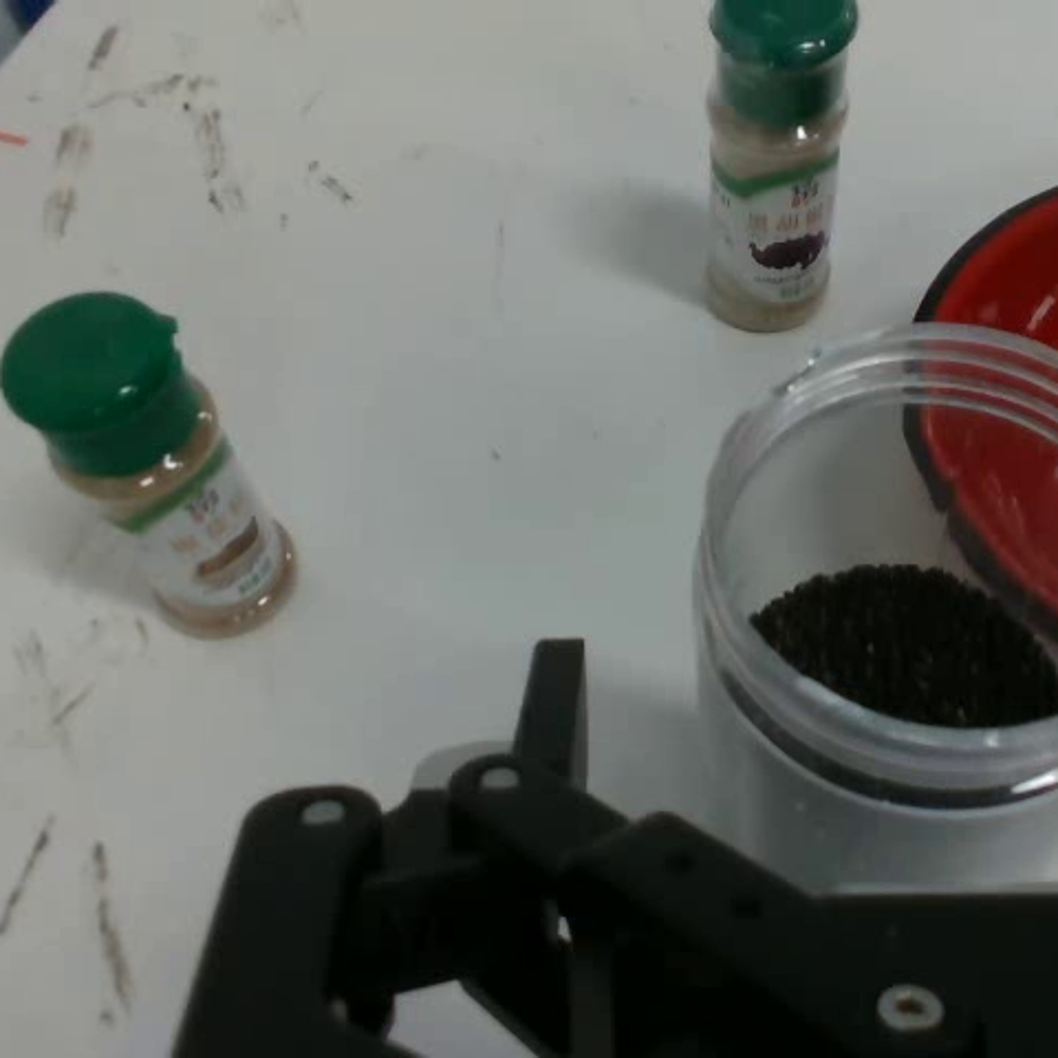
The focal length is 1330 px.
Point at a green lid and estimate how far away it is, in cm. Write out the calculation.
Pixel: (93, 369)
Opposite edges: (70, 299), (125, 475)
Apparent size = sqrt((125 - 70)^2 + (475 - 299)^2) = 184 px
Real size: about 4.0 cm
Distance from the camera = focal length * real size / apparent size = 1330 * 4.0 / 184 = 28.9 cm
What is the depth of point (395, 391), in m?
0.402
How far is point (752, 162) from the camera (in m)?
0.352
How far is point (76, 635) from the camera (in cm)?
36.1
